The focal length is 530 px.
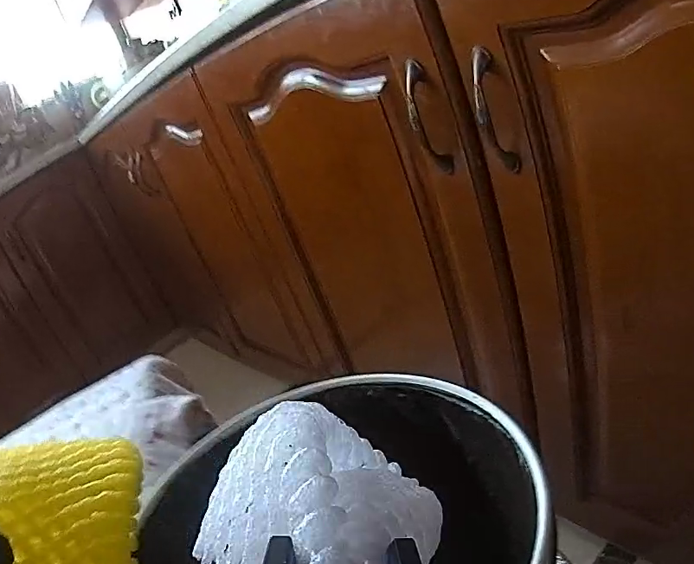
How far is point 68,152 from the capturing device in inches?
56.40

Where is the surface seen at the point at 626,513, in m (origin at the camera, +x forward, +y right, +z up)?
(0.530, 0.339, -0.256)

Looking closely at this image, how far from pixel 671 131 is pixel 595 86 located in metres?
0.063

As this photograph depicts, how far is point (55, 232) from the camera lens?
4.727ft

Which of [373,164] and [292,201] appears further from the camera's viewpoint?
[292,201]

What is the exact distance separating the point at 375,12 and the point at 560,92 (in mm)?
183

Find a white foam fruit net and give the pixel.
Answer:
(325,505)

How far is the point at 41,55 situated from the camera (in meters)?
1.833

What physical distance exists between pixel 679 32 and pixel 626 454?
1.391ft

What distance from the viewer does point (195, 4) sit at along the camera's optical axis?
5.420 feet

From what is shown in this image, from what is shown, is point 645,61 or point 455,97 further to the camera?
point 455,97

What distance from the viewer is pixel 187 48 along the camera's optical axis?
696mm

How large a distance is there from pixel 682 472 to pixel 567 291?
0.221m

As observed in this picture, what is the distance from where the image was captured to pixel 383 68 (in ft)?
1.596

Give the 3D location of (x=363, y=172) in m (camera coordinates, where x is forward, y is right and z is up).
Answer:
(0.600, 0.018, 0.126)

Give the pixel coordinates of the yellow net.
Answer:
(48, 548)

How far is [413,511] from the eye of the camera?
125mm

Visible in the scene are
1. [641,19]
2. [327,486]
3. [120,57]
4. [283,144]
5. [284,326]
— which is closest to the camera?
[327,486]

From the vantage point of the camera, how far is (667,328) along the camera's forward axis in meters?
0.393
